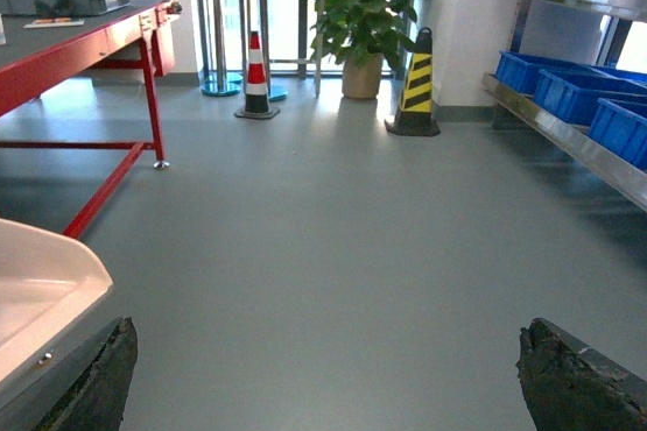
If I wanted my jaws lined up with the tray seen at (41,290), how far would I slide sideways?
6.8 inches left
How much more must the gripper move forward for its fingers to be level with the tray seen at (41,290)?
6.7 inches
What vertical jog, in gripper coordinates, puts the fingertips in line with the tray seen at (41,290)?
4.7 inches down
